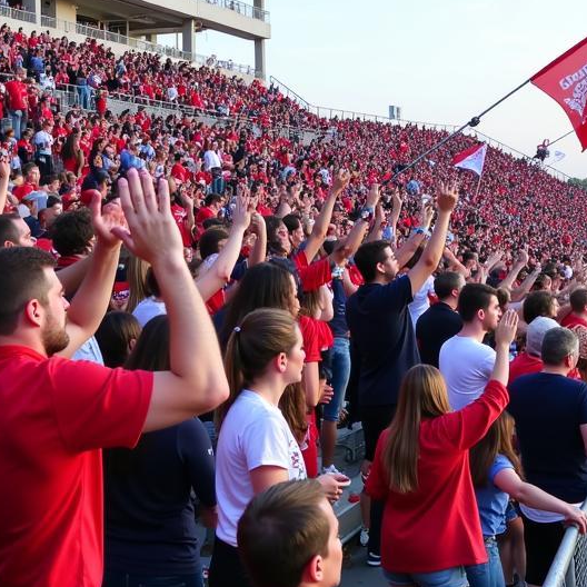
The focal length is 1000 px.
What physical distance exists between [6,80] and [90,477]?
2145 cm

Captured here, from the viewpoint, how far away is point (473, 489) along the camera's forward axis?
441 cm

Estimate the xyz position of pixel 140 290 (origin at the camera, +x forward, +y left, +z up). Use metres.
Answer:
(5.71, 0.87, 0.02)

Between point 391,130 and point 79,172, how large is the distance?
32830 millimetres

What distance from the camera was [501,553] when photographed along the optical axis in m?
6.32

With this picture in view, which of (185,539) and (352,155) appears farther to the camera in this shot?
(352,155)

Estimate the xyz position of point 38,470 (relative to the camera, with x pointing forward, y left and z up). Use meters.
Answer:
(2.59, 0.66, -0.46)

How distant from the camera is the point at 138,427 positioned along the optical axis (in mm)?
2400

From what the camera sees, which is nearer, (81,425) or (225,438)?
(81,425)

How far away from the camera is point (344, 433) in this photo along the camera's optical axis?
894 cm

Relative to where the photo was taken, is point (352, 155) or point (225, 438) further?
point (352, 155)

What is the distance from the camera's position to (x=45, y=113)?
19.8m

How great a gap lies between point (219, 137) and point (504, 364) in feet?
79.3

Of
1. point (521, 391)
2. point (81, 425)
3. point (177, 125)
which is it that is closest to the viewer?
point (81, 425)

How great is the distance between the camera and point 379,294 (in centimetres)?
611

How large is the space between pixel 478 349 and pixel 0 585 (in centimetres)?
321

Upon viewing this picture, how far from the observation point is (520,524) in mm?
6278

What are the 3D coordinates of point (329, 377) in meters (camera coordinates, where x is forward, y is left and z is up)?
(7.99, -0.29, -0.67)

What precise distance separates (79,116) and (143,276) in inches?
661

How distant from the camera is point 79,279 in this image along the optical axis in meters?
4.19

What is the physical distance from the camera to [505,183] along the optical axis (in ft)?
159

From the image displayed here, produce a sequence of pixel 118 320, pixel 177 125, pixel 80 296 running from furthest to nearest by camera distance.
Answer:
pixel 177 125 > pixel 118 320 > pixel 80 296

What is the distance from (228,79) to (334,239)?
35.3 m
